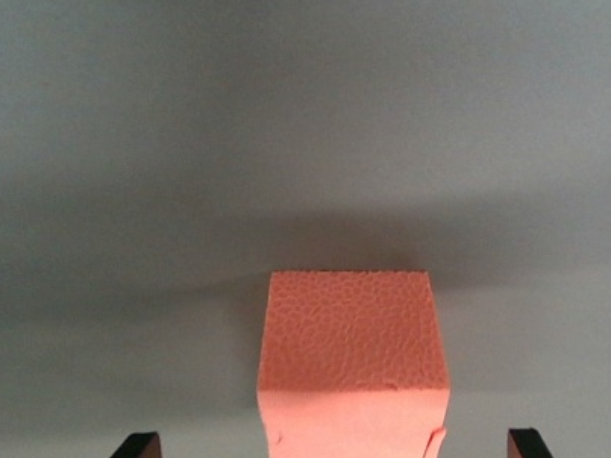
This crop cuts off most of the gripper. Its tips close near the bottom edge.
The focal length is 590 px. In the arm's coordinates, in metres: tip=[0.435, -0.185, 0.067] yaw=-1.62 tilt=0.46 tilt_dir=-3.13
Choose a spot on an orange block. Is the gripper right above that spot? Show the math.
Orange block: pixel (352, 379)
Spot straight below the gripper: (337, 369)
Offset right in the image ≈ 0.005 m
Offset up in the image ≈ -0.001 m
Image right, in the arm's axes = (cos(yaw), sin(yaw)) = (cos(-1.62), sin(-1.62)) = (-0.049, -0.999)
Image up, in the arm's axes = (-sin(yaw), cos(yaw)) = (0.999, -0.049)
Move = offset right · image right + offset up · image up = 0.005 · (-0.049, -0.999) + (-0.001) · (0.999, -0.049) = (-0.001, -0.005) m
New position = tip + move = (0.435, -0.185) + (-0.001, -0.005) = (0.434, -0.190) m
Distance to move = √((-0.001)² + (-0.005)²) = 0.005 m
Lined up (within 0.02 m)? 0.005 < 0.02, so yes
